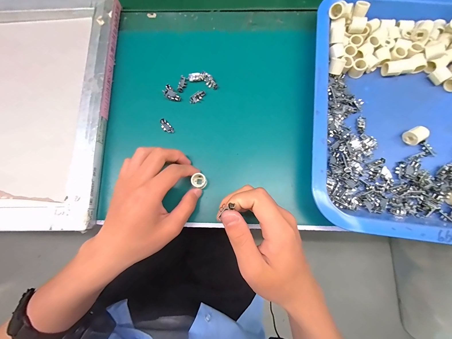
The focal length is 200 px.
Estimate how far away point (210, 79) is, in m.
0.300
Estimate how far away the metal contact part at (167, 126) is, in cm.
29.5
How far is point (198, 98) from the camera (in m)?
0.300
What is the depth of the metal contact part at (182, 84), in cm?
30.8
